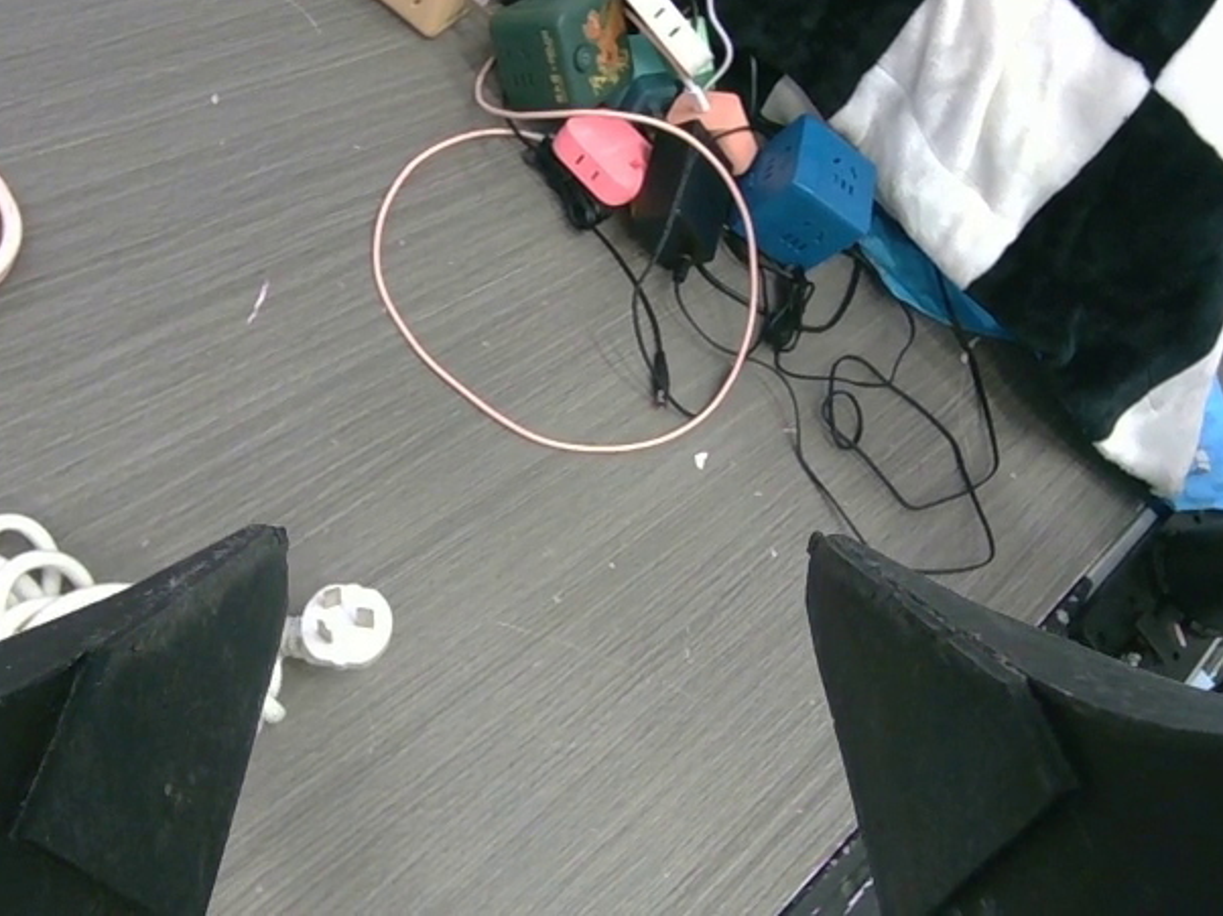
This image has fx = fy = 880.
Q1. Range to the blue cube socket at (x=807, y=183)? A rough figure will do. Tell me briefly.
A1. Close to 0.49 metres.

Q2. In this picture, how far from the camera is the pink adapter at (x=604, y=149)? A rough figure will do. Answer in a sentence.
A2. That's 0.49 metres.

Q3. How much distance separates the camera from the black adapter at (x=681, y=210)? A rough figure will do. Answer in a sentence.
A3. The black adapter at (x=681, y=210) sits about 0.48 metres away.

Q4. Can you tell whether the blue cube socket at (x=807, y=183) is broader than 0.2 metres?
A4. No

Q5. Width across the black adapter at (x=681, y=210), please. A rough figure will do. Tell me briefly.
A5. Something like 0.05 metres.

